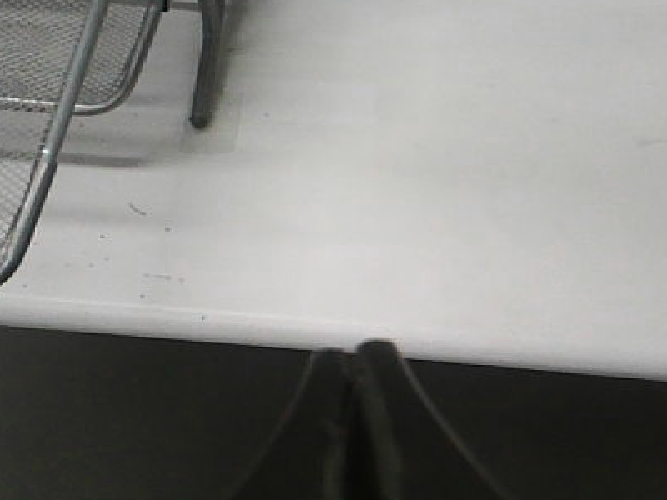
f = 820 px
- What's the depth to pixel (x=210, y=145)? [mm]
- Approximately 443 mm.
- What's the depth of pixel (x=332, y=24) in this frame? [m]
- Approximately 0.482 m.
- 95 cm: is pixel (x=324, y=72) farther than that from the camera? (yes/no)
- No.
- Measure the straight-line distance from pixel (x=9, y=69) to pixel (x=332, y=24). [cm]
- Approximately 18.7 cm.
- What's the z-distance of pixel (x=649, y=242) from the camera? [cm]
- Approximately 40.9 cm.
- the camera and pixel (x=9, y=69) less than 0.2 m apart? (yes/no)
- No.
